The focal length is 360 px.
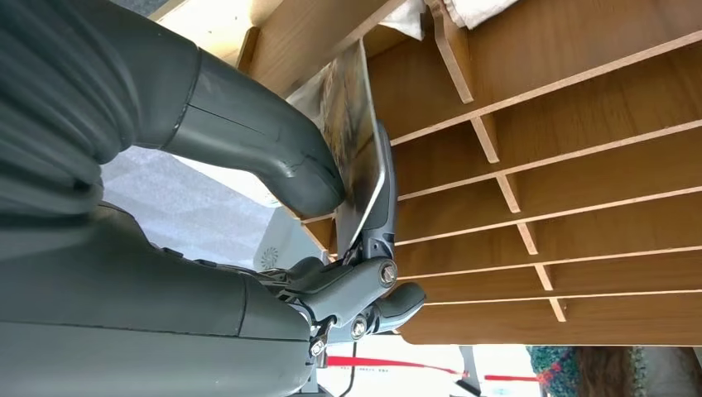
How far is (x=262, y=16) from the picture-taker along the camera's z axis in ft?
0.611

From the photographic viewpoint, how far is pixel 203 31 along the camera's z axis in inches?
7.61

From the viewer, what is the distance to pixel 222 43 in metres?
0.200
